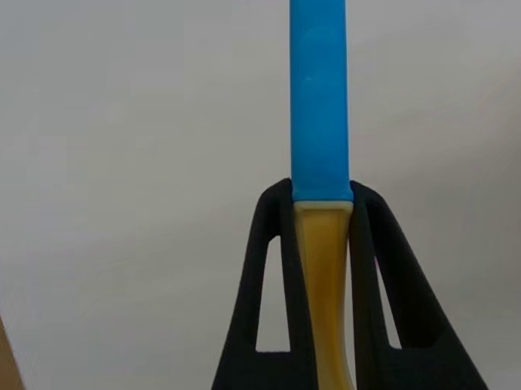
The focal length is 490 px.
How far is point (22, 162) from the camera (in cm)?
29.3
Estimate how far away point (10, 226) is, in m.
0.30
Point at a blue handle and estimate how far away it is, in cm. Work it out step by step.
Pixel: (319, 38)
Endpoints: (290, 73), (346, 70)
Size in the image = sqrt((346 - 290)^2 + (73 - 70)^2) = 56 px
True size: about 1.3 cm
Depth = focal length * true size / size in the image = 490 * 1.3 / 56 = 11.4 cm
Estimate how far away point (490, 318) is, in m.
0.25
